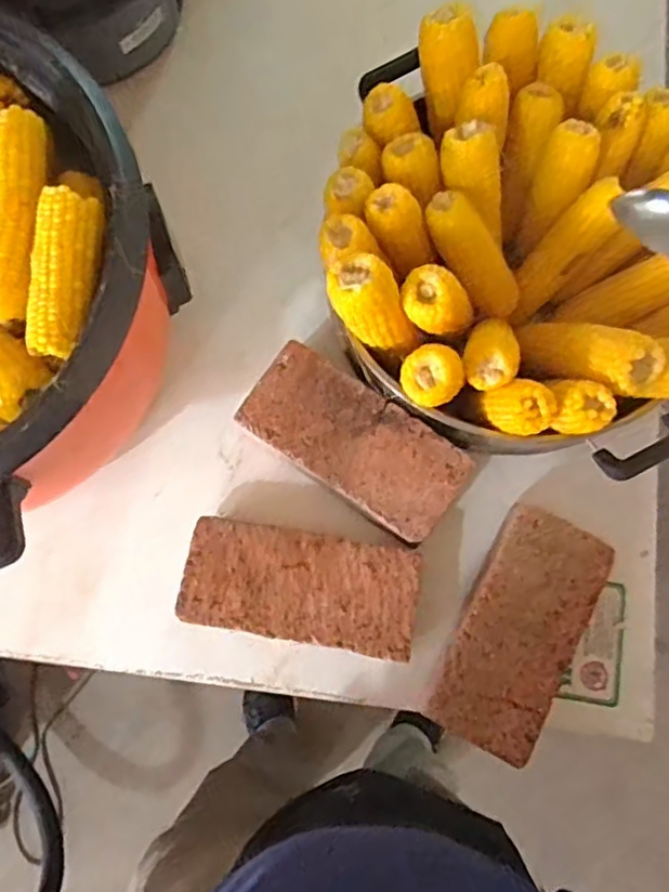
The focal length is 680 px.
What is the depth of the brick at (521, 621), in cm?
65.0
